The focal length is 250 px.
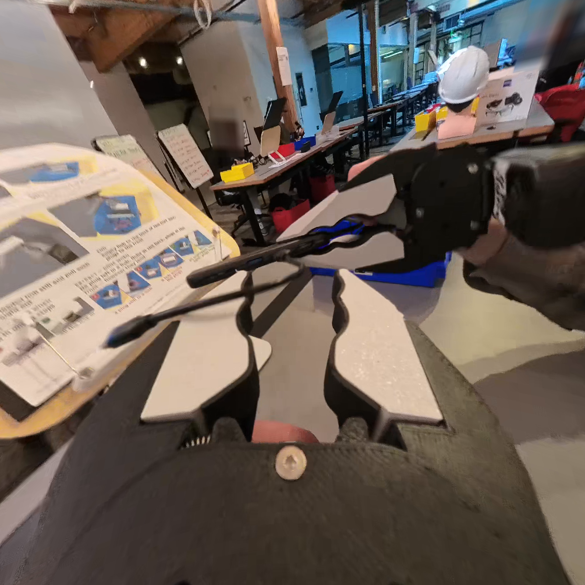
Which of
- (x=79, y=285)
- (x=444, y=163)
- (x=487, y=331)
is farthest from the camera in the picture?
(x=487, y=331)

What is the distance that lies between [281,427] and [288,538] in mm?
312

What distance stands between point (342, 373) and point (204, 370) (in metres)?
0.040

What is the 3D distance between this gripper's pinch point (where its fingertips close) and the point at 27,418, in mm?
280

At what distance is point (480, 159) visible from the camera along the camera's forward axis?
0.168 meters

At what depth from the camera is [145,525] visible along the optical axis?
0.135 feet

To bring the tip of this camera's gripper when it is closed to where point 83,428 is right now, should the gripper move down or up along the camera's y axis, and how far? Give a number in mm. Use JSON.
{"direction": "down", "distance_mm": 43}

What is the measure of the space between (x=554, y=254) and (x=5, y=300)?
1.768ft

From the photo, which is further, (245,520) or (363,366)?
(363,366)

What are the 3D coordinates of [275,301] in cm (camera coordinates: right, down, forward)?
(-3.9, 2.0, 55.7)

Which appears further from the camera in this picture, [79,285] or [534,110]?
[534,110]

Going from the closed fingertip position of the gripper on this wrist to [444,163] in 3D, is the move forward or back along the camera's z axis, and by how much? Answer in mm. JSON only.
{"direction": "forward", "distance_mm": 28}

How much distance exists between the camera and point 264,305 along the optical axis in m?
0.554

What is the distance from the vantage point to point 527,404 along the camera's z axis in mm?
278

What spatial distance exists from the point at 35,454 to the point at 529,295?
2.180m

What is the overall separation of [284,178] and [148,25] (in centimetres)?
460.0

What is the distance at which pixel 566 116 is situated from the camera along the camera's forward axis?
1.581 metres

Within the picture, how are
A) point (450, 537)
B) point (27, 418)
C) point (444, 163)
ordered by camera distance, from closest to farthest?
point (450, 537) → point (444, 163) → point (27, 418)

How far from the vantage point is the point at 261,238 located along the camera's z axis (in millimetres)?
2763

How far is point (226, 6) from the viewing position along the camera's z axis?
496.0cm

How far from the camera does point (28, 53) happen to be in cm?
292.4

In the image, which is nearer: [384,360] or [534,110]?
[384,360]

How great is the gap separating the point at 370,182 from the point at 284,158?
3.078 meters

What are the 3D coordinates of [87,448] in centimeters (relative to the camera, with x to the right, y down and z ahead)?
(-4.6, 3.5, 5.5)

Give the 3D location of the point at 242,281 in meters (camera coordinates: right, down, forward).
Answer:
(-0.023, -0.005, 0.114)

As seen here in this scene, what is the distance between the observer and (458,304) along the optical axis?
0.416 metres

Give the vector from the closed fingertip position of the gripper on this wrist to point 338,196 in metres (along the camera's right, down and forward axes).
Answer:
(0.035, -0.063, 0.046)
